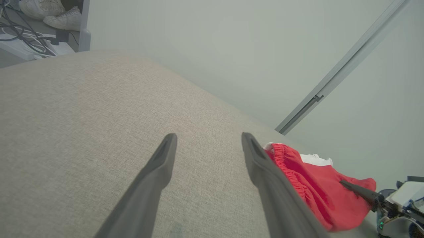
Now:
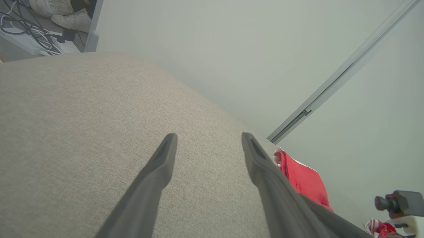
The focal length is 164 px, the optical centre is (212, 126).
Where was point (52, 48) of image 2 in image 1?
[46, 51]
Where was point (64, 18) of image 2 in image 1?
[56, 18]
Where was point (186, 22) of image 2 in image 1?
[180, 10]
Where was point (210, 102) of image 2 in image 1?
[212, 97]
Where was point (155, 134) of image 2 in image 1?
[148, 142]
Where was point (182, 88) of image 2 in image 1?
[180, 84]
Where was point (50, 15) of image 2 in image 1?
[42, 17]
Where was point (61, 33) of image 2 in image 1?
[54, 35]
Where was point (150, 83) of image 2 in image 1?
[143, 81]
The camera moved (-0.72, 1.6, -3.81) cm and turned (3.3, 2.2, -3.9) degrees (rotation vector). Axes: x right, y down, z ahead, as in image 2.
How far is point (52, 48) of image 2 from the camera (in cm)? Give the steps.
Match in image 1: (46, 51)
Lens distortion: too large to triangulate
Depth ~ 81.6 cm
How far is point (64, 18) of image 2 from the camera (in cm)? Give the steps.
Match in image 1: (56, 18)
Lens distortion: too large to triangulate
Depth ~ 104.5 cm
